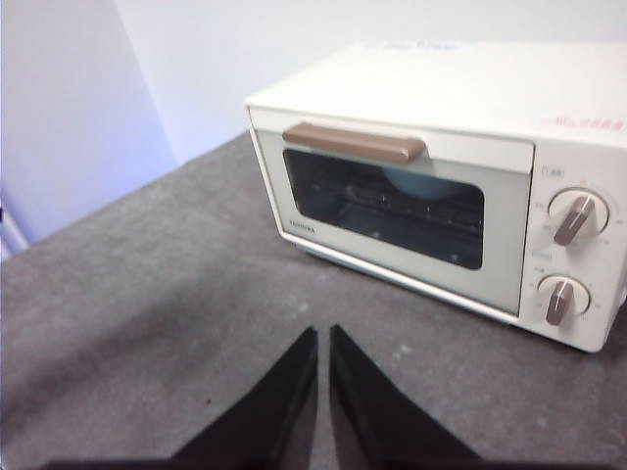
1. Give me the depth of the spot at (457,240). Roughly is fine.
38 cm
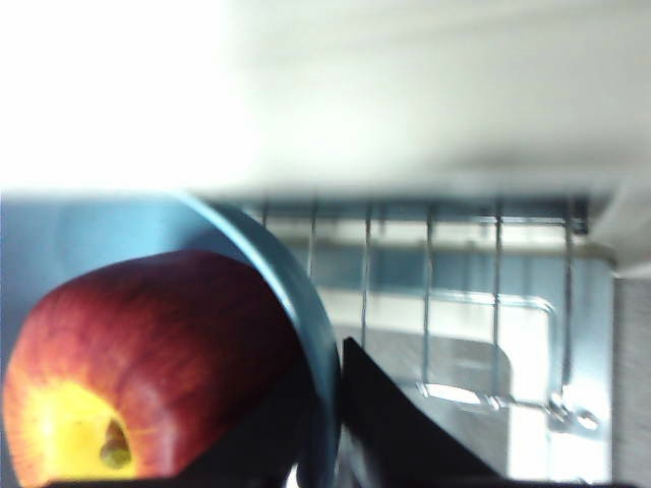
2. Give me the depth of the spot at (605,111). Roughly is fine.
8 cm
